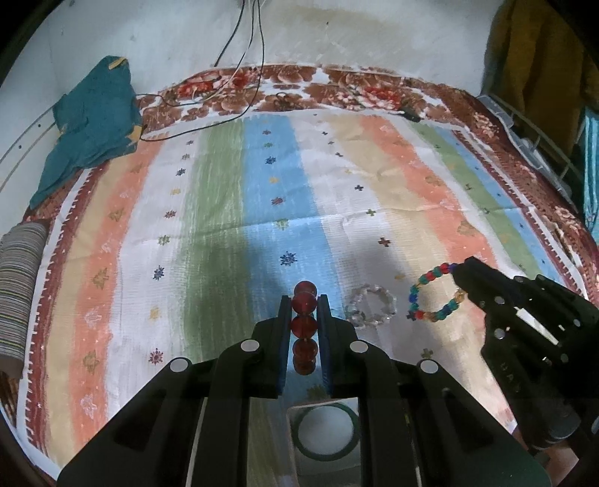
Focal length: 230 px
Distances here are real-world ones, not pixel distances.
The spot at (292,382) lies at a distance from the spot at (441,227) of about three hundred forty millimetres.
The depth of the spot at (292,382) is two hundred seventeen millimetres.
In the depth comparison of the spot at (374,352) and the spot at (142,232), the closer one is the spot at (374,352).
